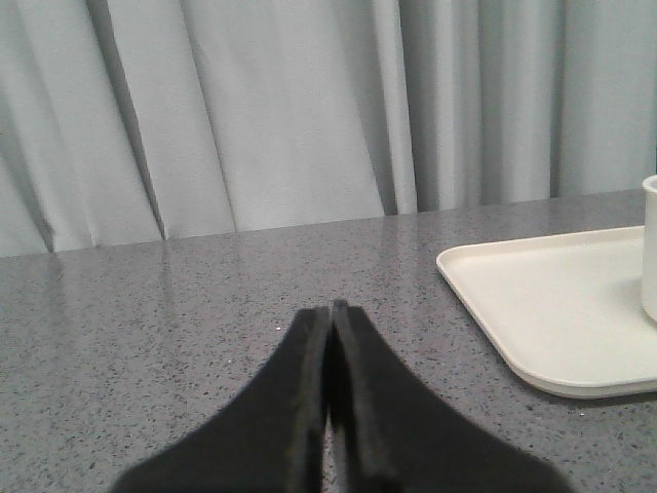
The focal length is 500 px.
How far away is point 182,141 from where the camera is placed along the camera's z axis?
1.946 feet

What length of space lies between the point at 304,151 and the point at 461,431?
0.561m

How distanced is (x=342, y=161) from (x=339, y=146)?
0.064 ft

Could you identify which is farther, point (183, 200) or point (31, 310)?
point (183, 200)

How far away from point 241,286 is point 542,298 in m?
0.255

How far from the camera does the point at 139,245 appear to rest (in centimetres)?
61.8

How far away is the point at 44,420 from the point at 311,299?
0.204 meters

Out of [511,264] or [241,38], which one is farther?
[241,38]

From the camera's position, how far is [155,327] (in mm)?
400

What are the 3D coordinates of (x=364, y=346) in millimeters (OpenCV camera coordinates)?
(7, 24, 97)

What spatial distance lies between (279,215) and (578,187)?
40.3 cm

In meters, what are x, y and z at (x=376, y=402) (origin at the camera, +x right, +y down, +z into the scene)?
(0.007, 0.027, 0.076)

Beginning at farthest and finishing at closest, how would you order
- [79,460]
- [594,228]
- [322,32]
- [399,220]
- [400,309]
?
[399,220]
[322,32]
[594,228]
[400,309]
[79,460]

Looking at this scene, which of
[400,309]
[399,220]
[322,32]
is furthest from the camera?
[399,220]

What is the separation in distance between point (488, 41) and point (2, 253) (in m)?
0.658

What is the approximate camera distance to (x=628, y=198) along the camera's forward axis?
0.608 m

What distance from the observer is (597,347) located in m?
0.304

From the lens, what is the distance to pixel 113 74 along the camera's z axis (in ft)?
1.930

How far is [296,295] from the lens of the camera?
43.2 cm

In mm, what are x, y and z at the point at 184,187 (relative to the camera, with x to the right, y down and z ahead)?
(-176, -44, 612)

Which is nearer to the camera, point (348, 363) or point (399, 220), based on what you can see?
point (348, 363)

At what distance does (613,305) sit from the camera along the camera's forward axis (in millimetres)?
353

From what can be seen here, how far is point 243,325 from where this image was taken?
389 mm
